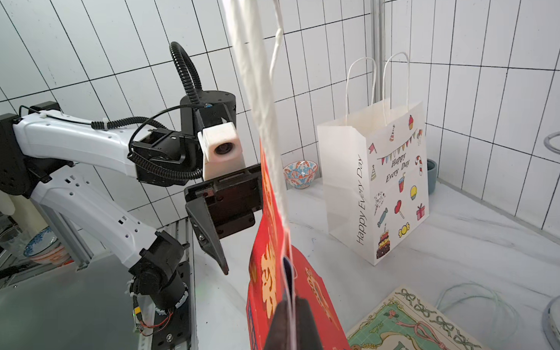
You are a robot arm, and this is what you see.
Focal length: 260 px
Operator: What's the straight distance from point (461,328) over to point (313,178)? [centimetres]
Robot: Around 52.3 cm, point to point.
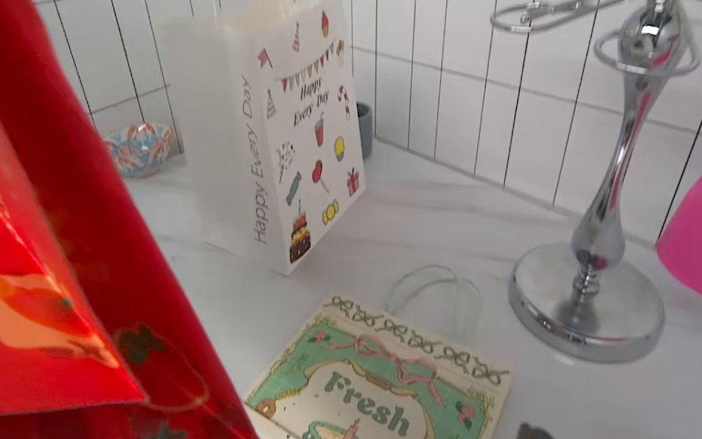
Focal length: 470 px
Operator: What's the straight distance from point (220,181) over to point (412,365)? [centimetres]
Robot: Around 29.2 cm, point to point.
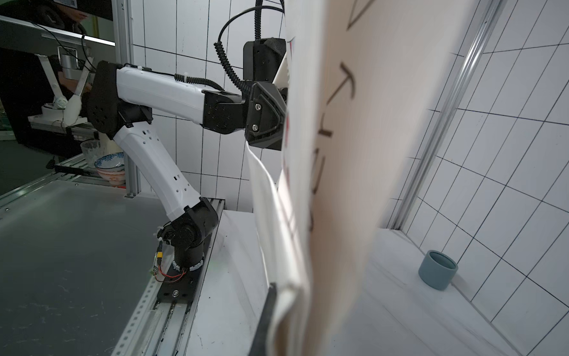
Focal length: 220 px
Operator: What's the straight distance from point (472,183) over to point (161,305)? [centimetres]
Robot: Around 85.5 cm, point to point.
